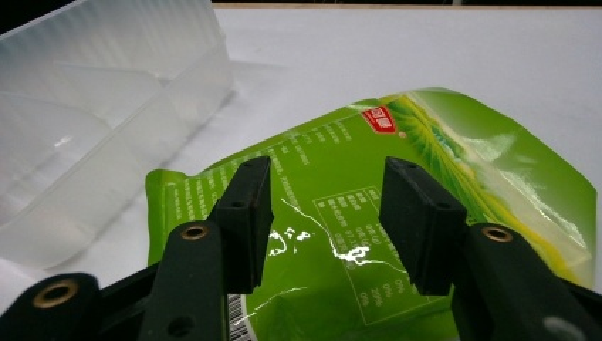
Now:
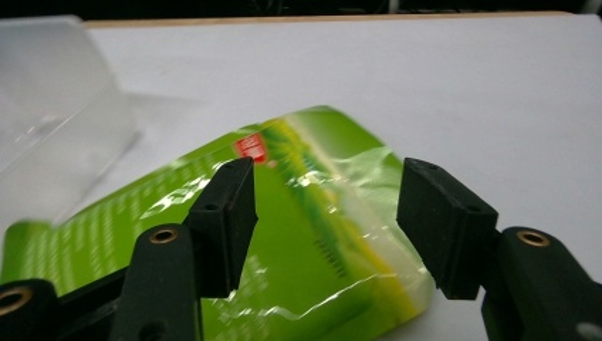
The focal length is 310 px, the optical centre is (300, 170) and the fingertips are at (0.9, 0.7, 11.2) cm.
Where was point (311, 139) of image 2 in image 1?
[438, 116]
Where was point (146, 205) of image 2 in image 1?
[288, 161]
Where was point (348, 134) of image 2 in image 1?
[475, 115]
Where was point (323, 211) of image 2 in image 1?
[463, 183]
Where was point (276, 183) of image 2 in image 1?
[409, 153]
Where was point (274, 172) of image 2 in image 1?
[406, 142]
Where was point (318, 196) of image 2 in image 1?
[455, 169]
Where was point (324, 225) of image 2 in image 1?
[467, 196]
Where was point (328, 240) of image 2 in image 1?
[475, 210]
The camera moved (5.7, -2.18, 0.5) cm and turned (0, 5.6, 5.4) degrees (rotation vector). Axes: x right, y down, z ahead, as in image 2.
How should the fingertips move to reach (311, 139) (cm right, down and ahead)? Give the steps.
Same point in image 1: (438, 116)
Lens distortion: small
Without the rotation = (438, 116) rotated by (0, -5.6, -5.4) degrees = (398, 107)
Parallax in x = 398 − 311 = 87 px
Pixels from centre = 398 − 300 = 98 px
Depth = (focal length × move right − pixels from centre × move ahead) / parallax = (310 × 5.7 − 98 × 0.5) / 87 = (1767 − 49) / 87 = 1718 / 87 = 19.7 cm
Right of the camera = (x − centre x) × depth / focal length = (311 − 300) × 19.7 / 310 = 0.7 cm
Down from the camera = (y − centre y) × depth / focal length = (139 − 170) × 19.7 / 310 = -2.0 cm
From the fingertips = (right, down, depth) − fingertips = (0.7, -2.0, 19.7) − (0.9, 0.7, 11.2) = (-0.2, -2.7, 8.5) cm
Would closing now pinch that exact spot? no
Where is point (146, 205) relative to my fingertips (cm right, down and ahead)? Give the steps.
Same point in image 1: (288, 161)
Lens distortion: small
Without the rotation = (288, 161) rotated by (0, -5.6, -5.4) degrees = (257, 164)
Parallax in x = 257 − 146 = 111 px
Pixels from centre = 257 − 300 = -43 px
Depth = (focal length × move right − pixels from centre × move ahead) / parallax = (310 × 5.7 − (-43) × 0.5) / 111 = (1767 − (-21.5)) / 111 = 1788.5 / 111 = 16.1 cm
Right of the camera = (x − centre x) × depth / focal length = (146 − 300) × 16.1 / 310 = -8.0 cm
Down from the camera = (y − centre y) × depth / focal length = (205 − 170) × 16.1 / 310 = 1.8 cm
From the fingertips = (right, down, depth) − fingertips = (-8.0, 1.8, 16.1) − (0.9, 0.7, 11.2) = (-8.9, 1.1, 4.9) cm
Would closing now pinch that exact spot? no
